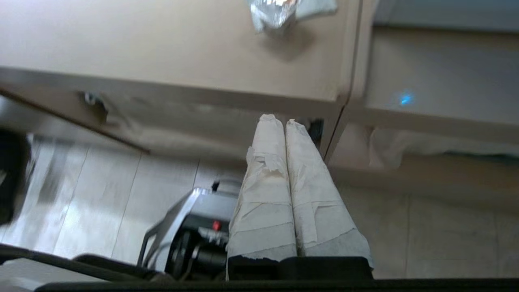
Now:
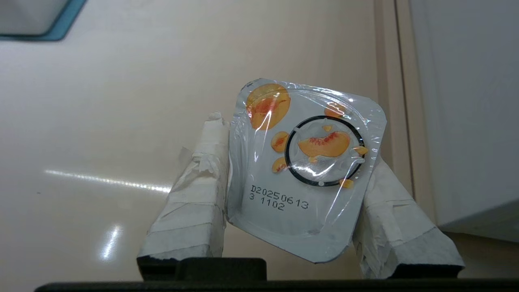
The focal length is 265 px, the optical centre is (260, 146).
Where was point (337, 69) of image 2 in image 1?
out of view
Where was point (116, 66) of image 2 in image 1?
out of view
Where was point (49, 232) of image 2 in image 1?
[149, 53]
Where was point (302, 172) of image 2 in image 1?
out of view
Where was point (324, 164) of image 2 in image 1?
out of view
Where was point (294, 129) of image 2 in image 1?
out of view
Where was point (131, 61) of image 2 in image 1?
out of view
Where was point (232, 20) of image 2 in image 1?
out of view
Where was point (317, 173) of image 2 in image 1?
out of view
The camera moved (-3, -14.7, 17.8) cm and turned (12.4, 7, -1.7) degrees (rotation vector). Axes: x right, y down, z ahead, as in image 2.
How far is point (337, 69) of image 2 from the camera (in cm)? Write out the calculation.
In image 1: out of view, so can't triangulate
Estimated depth ≈ 32.9 cm
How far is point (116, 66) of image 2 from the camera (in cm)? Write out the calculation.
In image 1: out of view, so can't triangulate
Estimated depth ≈ 35.5 cm
